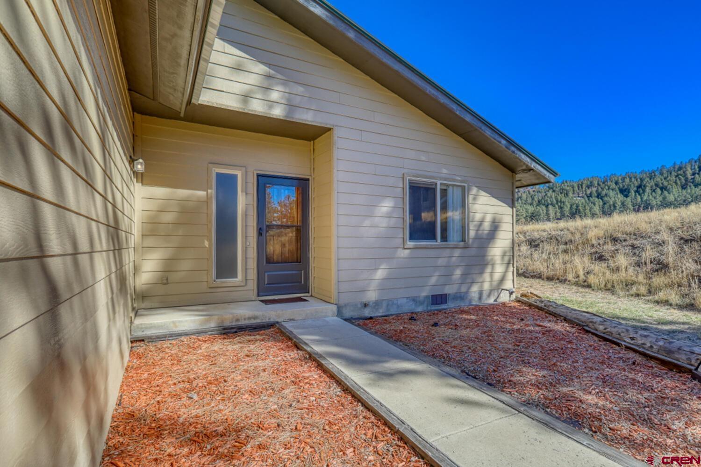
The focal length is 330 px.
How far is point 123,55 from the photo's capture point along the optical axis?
2938 millimetres

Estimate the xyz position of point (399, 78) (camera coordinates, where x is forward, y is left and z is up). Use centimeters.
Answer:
(517, -77, 244)

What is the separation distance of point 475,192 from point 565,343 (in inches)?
126

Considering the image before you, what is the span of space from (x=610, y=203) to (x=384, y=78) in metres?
31.2

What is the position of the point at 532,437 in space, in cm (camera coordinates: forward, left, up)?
(199, -110, -124)

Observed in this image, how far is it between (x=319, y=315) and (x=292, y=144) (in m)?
2.80

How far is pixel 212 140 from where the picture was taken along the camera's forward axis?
4848 mm

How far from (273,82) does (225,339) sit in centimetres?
342

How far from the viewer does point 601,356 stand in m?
3.55

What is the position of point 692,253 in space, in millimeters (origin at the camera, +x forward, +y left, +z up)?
(8703, -9089, -534)

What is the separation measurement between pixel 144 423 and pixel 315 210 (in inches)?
148

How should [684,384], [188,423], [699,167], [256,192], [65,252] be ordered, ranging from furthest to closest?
[699,167], [256,192], [684,384], [188,423], [65,252]

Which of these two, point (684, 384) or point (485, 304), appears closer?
point (684, 384)

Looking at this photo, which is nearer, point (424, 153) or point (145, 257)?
point (145, 257)

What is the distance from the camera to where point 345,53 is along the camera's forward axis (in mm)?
4949

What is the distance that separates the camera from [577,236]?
41.1 ft

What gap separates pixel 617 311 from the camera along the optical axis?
594 cm

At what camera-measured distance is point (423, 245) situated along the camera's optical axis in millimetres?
5715

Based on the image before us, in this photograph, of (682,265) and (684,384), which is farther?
(682,265)

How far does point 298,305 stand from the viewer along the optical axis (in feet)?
15.5

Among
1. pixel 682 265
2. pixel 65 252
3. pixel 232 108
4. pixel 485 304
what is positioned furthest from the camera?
pixel 682 265

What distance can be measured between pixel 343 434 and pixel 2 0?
7.68 feet

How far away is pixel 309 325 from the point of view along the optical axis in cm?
432
